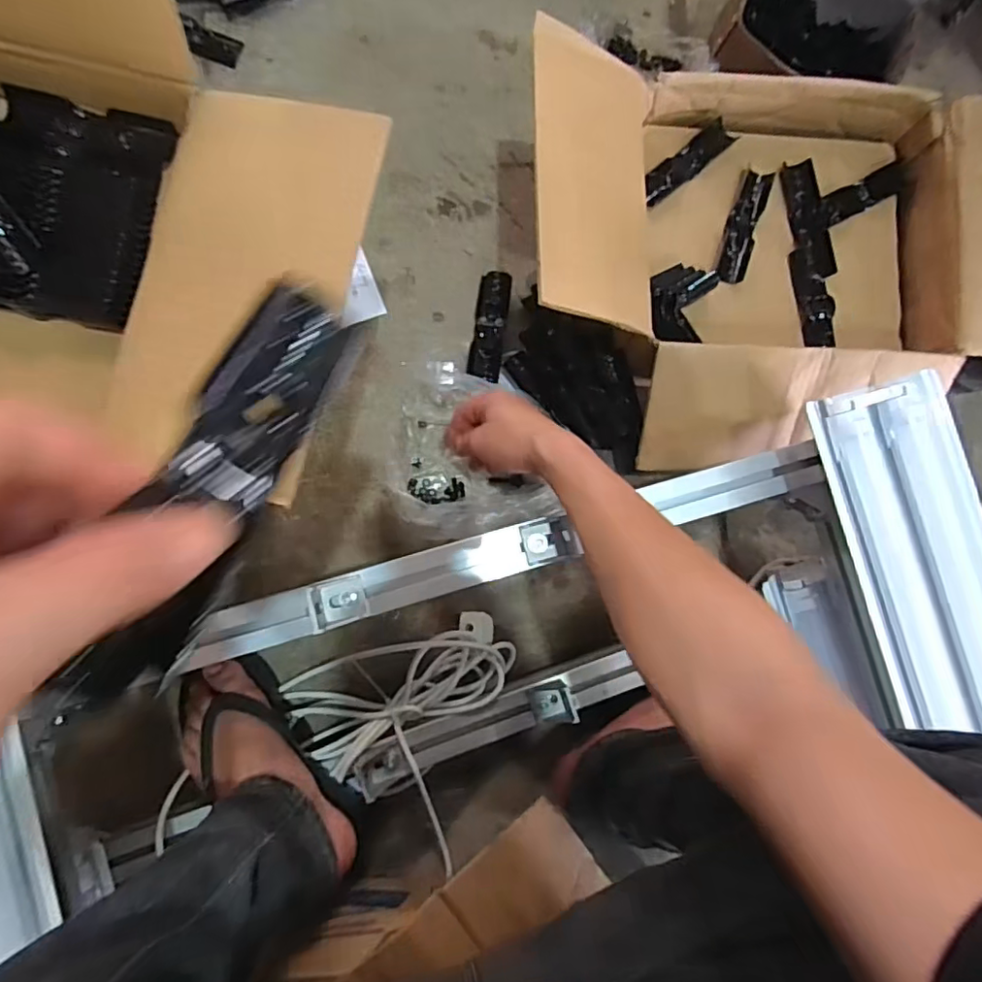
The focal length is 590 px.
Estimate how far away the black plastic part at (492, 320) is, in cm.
65.9
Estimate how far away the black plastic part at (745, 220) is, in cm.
62.8
